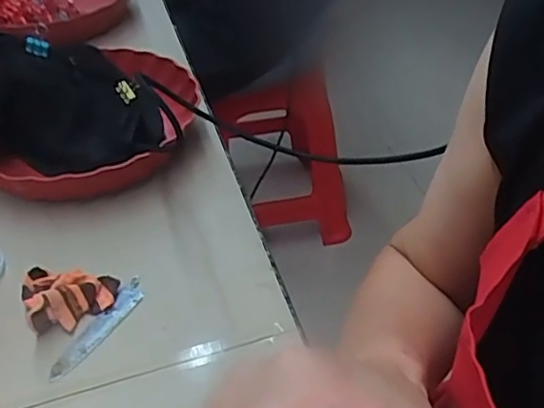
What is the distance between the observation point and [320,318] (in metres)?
1.558

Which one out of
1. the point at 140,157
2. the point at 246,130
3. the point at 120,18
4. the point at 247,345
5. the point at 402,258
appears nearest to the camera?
the point at 402,258

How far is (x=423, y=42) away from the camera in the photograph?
1.392 m

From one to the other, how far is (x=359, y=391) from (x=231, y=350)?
0.280m

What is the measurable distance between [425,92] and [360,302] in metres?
1.212

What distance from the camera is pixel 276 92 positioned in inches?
50.16

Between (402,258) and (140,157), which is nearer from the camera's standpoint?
(402,258)

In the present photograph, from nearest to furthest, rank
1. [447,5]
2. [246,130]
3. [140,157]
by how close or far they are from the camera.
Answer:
1. [140,157]
2. [447,5]
3. [246,130]

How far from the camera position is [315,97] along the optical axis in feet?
4.435

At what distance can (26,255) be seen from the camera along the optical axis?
550 millimetres

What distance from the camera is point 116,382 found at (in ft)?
1.439

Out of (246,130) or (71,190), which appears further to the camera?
(246,130)

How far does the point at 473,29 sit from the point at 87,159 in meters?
1.192

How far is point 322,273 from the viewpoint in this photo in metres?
1.518

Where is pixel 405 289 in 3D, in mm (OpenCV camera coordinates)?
(81, 52, 360)

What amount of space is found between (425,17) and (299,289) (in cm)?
71.6

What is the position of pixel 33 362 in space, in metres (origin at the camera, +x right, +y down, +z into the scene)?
(-0.180, 0.120, 0.462)

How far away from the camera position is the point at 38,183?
0.548 metres

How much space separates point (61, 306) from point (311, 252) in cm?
102.7

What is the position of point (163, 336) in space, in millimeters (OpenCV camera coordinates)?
(-84, 103, 471)

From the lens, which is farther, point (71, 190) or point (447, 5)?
point (447, 5)

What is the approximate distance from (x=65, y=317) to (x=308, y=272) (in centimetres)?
104.6

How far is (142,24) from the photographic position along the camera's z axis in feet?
3.258
